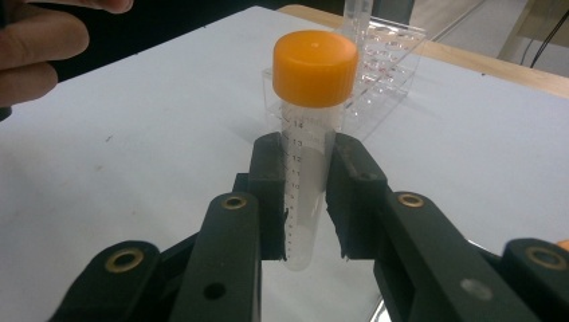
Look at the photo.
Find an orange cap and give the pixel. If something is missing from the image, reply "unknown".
(x=316, y=69)
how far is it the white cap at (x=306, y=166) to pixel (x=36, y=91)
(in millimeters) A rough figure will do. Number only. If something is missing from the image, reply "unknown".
unknown
